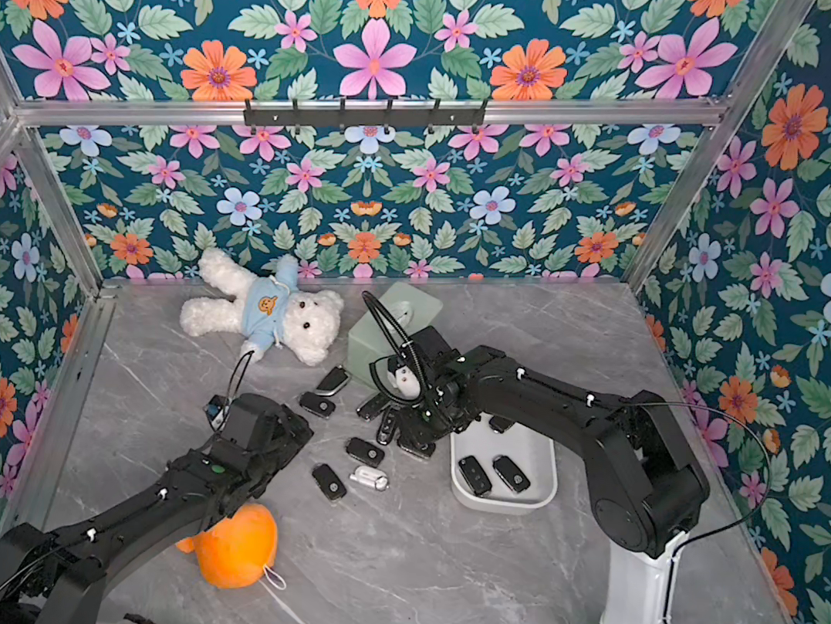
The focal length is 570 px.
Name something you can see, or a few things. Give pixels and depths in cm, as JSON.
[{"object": "black VW key front", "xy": [332, 488], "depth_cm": 91.9}, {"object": "black silver flip key", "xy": [337, 379], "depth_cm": 104.7}, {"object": "white teddy bear blue shirt", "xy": [274, 312], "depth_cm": 106.7}, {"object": "white key fob with tag", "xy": [378, 479], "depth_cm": 93.1}, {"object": "black hook rail", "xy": [391, 117], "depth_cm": 93.4}]
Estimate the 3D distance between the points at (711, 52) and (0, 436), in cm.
131.3
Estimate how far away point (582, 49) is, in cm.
88.3
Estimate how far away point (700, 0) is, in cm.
82.4
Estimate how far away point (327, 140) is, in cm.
100.9
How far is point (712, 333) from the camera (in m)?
1.021
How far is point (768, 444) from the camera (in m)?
0.895
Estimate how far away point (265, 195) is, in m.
1.099
